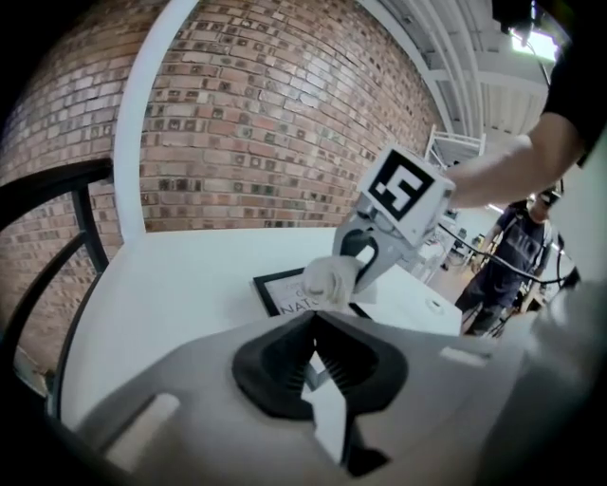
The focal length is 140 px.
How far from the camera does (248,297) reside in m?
0.223

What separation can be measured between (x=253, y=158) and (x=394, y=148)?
23.37 inches

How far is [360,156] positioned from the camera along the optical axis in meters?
0.814

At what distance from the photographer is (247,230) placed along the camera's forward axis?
1.391 feet

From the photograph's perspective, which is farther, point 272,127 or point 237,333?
point 272,127

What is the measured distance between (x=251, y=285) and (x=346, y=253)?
0.181 metres

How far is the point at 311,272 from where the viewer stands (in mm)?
190

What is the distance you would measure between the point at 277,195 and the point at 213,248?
45.2cm

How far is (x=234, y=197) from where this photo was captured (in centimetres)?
57.9

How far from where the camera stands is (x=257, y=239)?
15.47 inches

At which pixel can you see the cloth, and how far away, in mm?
[328, 280], 173 mm

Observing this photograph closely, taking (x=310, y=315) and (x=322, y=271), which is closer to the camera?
(x=310, y=315)

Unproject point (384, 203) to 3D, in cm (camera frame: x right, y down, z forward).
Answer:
(7.5, -3.7, 12.7)

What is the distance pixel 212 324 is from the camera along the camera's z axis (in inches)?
6.35

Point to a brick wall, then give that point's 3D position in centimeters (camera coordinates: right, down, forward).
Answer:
[266, 122], at (-16.9, -49.8, 48.9)

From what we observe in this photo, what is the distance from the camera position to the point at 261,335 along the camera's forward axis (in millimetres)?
67

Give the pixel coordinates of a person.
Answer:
(517, 255)

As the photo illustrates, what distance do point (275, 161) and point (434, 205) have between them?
652mm

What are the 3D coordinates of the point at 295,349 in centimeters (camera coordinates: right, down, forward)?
(-0.7, 6.9, 7.8)

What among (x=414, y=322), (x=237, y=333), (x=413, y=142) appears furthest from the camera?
(x=413, y=142)
